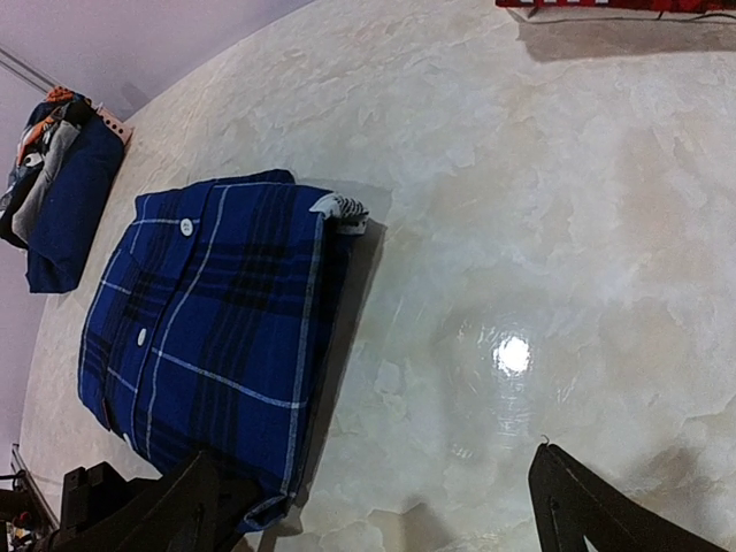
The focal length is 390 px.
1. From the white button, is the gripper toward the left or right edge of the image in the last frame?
Right.
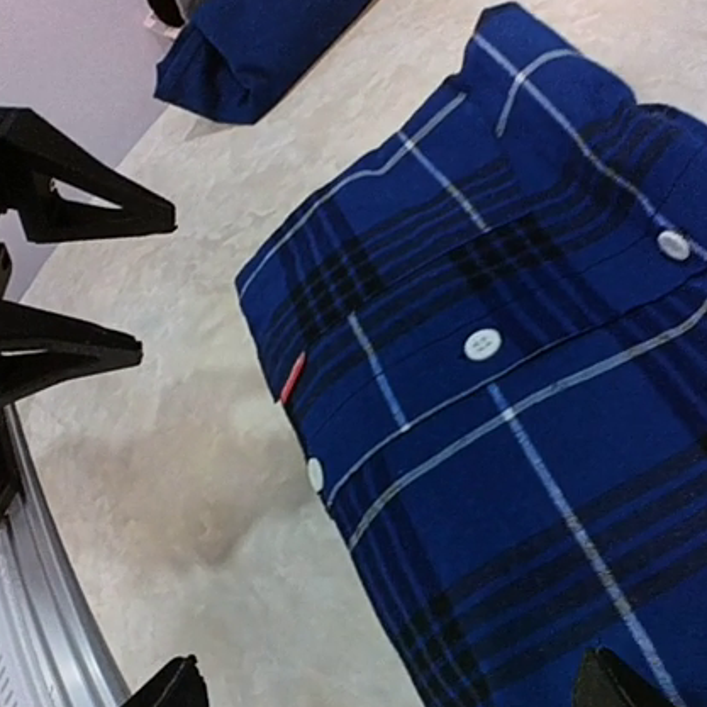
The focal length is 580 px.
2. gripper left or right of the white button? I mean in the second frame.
Left.
